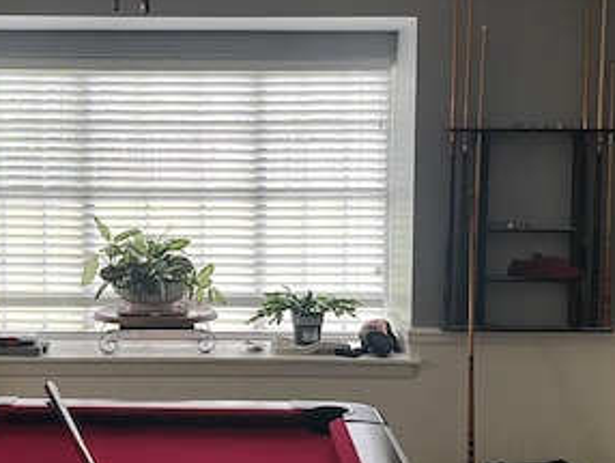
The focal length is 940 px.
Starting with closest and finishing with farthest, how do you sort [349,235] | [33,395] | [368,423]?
[368,423] → [33,395] → [349,235]

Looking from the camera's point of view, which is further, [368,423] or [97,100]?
[97,100]

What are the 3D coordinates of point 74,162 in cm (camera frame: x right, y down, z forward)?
(-110, -32, 432)

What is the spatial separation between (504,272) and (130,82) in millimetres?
1880

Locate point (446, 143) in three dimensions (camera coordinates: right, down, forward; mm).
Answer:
(565, -365, 3968)

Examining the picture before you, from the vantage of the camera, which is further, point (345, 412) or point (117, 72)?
point (117, 72)

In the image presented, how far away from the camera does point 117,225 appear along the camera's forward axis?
4362 millimetres

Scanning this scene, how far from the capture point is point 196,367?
12.8 ft

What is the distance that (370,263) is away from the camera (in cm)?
449

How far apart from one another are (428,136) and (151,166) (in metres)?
1.30

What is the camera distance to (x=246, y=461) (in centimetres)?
226

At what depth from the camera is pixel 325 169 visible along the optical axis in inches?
175

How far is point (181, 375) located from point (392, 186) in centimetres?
133

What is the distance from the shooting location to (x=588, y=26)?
3970mm

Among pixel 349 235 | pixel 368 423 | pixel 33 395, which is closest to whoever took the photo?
pixel 368 423

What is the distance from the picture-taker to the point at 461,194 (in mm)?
3949

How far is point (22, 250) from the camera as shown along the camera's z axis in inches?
170

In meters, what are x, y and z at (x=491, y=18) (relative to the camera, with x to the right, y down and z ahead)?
(0.74, -0.87, 3.96)

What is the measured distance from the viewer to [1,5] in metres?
3.78

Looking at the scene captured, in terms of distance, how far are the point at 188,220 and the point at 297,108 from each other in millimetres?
733

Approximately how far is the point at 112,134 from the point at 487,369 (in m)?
1.97

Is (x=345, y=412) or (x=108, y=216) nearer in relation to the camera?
(x=345, y=412)

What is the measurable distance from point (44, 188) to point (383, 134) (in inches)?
63.6
